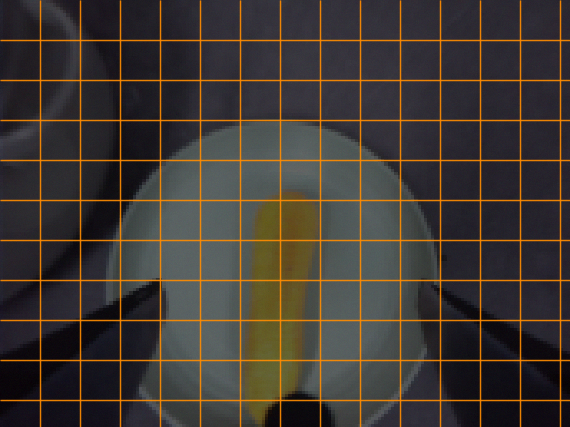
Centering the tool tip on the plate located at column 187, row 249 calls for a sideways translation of 0.069 m to the left.
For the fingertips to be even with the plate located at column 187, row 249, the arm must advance 0.125 m.
